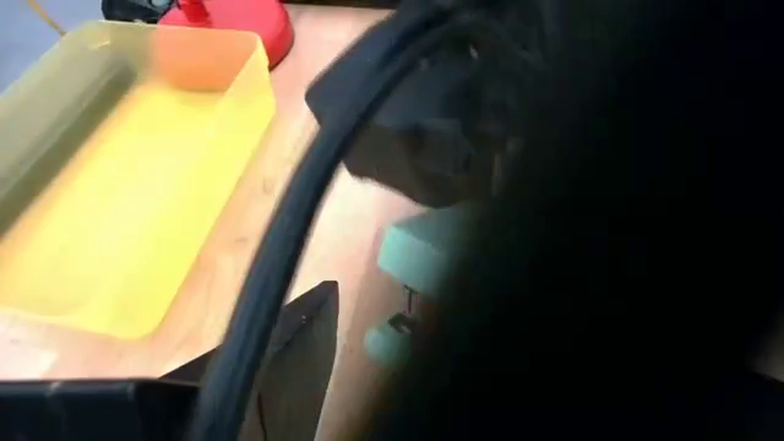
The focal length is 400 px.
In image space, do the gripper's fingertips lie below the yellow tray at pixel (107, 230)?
Yes.
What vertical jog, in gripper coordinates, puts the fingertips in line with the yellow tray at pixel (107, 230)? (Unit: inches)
Move the gripper 2.2in down.
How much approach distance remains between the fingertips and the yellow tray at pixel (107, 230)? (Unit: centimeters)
About 19.6cm.
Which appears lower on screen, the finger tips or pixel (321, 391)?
Pixel (321, 391) is lower in the image.
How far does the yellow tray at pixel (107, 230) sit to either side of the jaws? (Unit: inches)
Best guess: 9.5in left.
